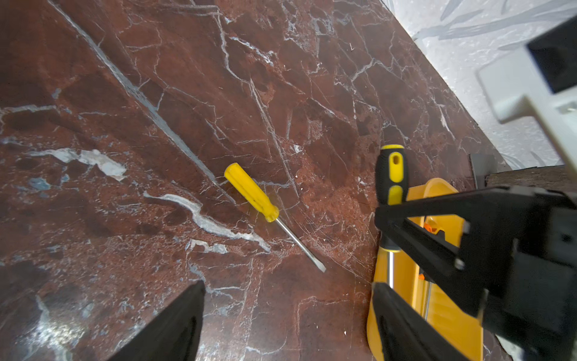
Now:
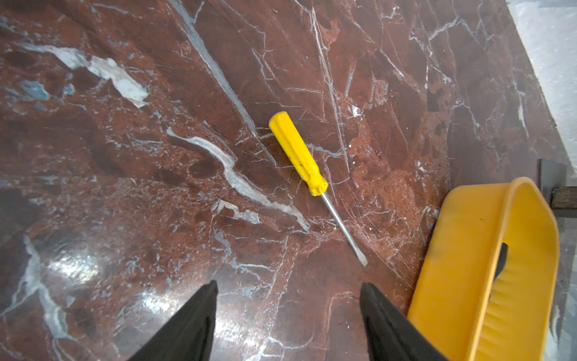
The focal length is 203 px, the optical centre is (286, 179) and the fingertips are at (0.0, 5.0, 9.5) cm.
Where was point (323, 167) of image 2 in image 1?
[275, 197]
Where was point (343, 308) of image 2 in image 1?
[310, 311]
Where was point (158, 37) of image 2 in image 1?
[130, 126]
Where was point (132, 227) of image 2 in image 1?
[121, 274]
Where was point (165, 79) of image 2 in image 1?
[138, 156]
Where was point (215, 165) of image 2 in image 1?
[185, 213]
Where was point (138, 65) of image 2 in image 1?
[117, 150]
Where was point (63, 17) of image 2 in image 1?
[58, 127]
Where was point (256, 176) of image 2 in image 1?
[220, 215]
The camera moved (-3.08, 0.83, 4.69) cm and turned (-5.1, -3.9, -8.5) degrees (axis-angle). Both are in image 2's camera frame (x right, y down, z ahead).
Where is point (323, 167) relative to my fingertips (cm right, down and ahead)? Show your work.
Match in image 1: (275, 197)
Lens distortion: small
With the camera's turn undone = (275, 197) rotated by (5.1, 3.9, 8.5) degrees = (288, 178)
Disparity in x = 288 − 323 = -35 px
Pixels from centre = 288 − 286 = 2 px
Depth = (focal length × move right − pixels from centre × move ahead) ÷ disparity = (203 × (-3.08) − 2 × 4.69) ÷ (-35) = (-625.24 − 9.38) ÷ (-35) = -634.62 ÷ (-35) = 18.1 cm
Right of the camera = (x − centre x) × depth ÷ focal length = (323 − 286) × 18.1 ÷ 203 = 3.3 cm
Down from the camera = (y − centre y) × depth ÷ focal length = (167 − 179) × 18.1 ÷ 203 = -1.1 cm
Offset = (right, down, depth) − fingertips = (3.3, -1.1, 18.1) − (0.0, 5.0, 9.5) = (3.3, -6.1, 8.6) cm
Between the fingers? no
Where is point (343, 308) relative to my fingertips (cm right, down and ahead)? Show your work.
Match in image 1: (310, 311)
Lens distortion: small
With the camera's turn undone = (310, 311) rotated by (5.1, 3.9, 8.5) degrees = (305, 290)
Disparity in x = 305 − 343 = -38 px
Pixels from centre = 305 − 286 = 19 px
Depth = (focal length × move right − pixels from centre × move ahead) ÷ disparity = (203 × (-3.08) − 19 × 4.69) ÷ (-38) = (-625.24 − 89.11) ÷ (-38) = -714.35 ÷ (-38) = 18.8 cm
Right of the camera ≈ 5.3 cm
Down from the camera ≈ 11.3 cm
Offset = (right, down, depth) − fingertips = (5.3, 11.3, 18.8) − (0.0, 5.0, 9.5) = (5.3, 6.3, 9.3) cm
Between the fingers? no
